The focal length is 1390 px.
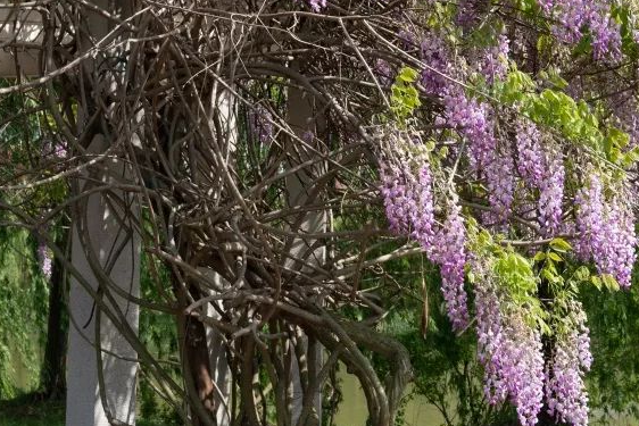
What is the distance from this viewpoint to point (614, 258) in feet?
13.8

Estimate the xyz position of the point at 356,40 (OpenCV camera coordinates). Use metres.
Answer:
(0.13, -0.59, 4.77)

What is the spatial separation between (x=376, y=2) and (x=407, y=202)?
3.55 feet

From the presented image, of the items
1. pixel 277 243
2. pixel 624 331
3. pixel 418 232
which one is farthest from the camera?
pixel 624 331

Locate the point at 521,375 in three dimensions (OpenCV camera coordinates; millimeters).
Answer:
(579, 467, 3981)

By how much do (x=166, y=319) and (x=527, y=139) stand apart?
30.1ft

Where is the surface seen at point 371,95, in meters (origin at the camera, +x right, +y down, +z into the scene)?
(0.17, -0.39, 4.68)

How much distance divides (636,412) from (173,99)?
27.9 ft

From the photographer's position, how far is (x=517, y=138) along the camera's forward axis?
13.6 feet

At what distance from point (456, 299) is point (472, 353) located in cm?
850

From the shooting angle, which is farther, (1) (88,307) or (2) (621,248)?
(1) (88,307)

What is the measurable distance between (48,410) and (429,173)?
10.1 m

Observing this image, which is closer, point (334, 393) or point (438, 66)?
point (438, 66)

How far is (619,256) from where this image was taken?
4.23m

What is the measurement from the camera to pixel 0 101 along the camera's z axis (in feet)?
29.0

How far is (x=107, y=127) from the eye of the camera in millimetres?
4753

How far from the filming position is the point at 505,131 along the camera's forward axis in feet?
13.9

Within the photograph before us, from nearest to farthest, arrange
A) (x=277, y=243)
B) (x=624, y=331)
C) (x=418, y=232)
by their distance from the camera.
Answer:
(x=418, y=232) < (x=277, y=243) < (x=624, y=331)

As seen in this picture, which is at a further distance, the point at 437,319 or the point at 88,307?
the point at 437,319

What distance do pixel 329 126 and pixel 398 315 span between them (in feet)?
23.7

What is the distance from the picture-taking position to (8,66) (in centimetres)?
706

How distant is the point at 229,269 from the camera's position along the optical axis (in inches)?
183

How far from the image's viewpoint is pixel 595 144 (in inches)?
164
